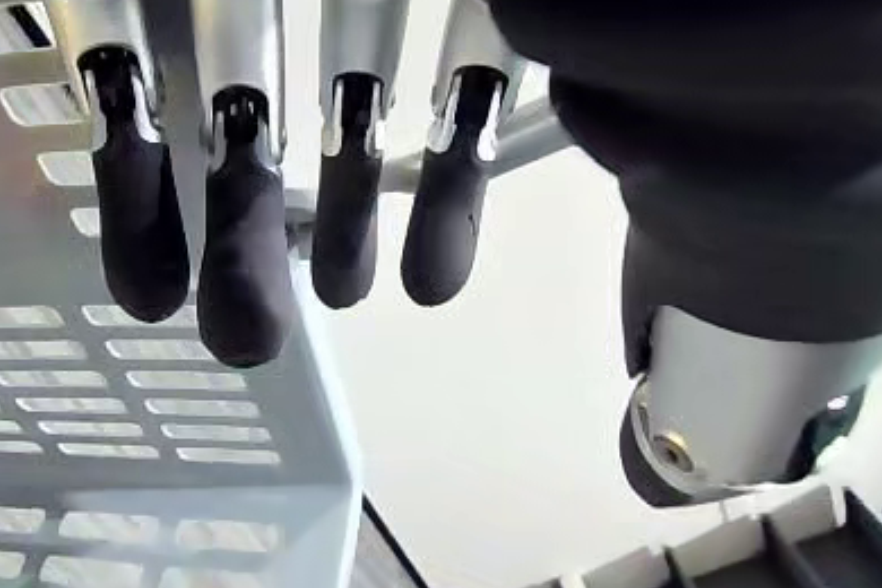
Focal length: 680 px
Judging by eye, the handle near (143,240) is 5.4 inches from the camera.
Taking its longest dimension, the handle near (143,240) measures about 2.1 inches.
A gripper closing on the handle near (143,240) needs an opening of about 0.6 inches.
